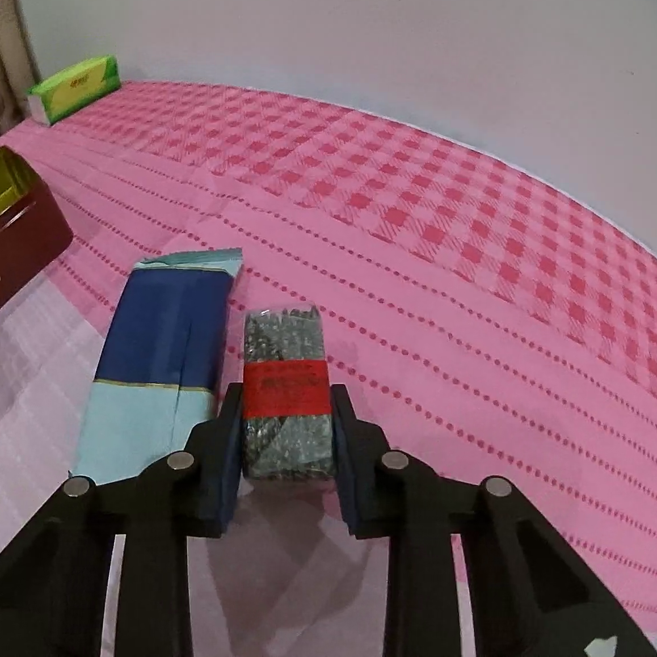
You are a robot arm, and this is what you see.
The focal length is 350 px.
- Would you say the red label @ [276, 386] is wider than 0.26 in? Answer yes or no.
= yes
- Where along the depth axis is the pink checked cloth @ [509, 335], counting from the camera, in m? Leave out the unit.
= 0.147
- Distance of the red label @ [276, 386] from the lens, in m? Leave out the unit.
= 0.099
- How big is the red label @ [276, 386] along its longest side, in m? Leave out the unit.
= 0.025
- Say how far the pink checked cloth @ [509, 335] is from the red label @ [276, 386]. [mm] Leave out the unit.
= 124
